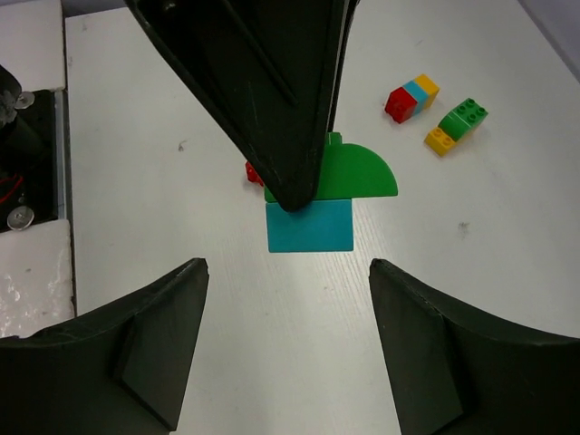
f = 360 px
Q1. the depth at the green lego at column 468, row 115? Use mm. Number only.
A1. 425

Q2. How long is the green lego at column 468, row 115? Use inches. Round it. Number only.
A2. 2

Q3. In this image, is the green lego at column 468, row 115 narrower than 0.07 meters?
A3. yes

